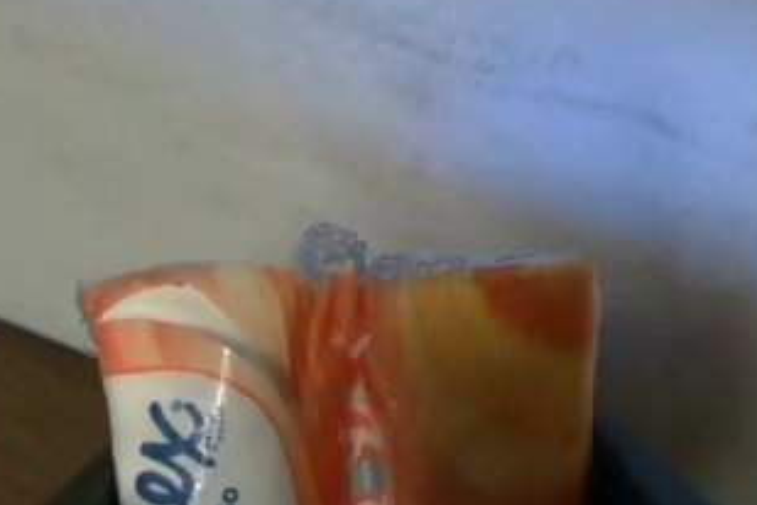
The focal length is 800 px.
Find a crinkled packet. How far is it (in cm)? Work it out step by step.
Pixel: (349, 408)
Edge pixels: (115, 449), (590, 445)
Span in the image = √((590 - 115)² + (449 - 445)²) = 475 px
Physical span ≈ 4.6 cm
Distance from the camera = focal length · physical span / span in the image = 800 · 4.6 / 475 = 7.7 cm
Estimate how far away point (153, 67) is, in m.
0.161
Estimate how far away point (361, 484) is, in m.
0.075
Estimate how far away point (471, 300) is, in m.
0.075
